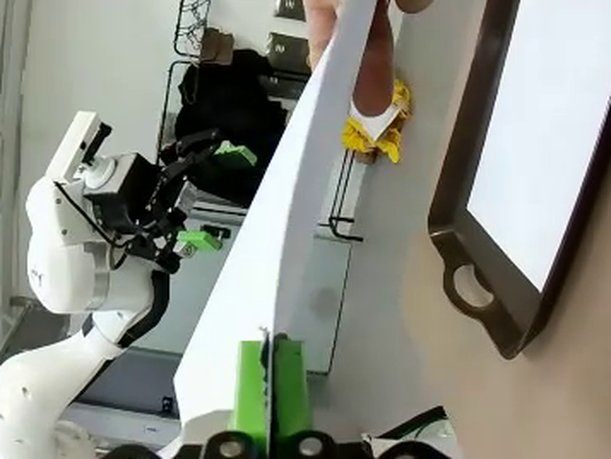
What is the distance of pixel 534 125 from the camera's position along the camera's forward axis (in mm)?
573

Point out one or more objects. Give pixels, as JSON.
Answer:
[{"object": "sheet", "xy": [317, 125]}]

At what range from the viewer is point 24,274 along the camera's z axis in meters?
4.56

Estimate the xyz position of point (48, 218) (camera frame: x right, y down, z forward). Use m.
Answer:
(-0.270, -0.010, 0.613)

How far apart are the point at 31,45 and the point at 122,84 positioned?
72.4cm

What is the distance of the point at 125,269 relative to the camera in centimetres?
70.6

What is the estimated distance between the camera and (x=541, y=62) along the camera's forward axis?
565mm

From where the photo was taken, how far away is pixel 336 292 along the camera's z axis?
15.708 ft

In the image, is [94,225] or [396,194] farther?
[396,194]

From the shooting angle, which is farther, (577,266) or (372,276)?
(372,276)

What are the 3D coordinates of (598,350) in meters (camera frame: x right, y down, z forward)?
(0.228, 0.096, 0.439)

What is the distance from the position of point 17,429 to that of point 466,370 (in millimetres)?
594

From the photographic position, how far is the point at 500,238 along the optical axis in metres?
0.61

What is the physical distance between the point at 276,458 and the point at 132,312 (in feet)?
2.29

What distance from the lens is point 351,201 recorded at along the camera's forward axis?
4715 mm

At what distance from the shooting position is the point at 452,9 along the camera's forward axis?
3.22 metres

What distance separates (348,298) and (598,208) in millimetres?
4190

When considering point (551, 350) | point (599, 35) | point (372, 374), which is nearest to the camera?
point (599, 35)
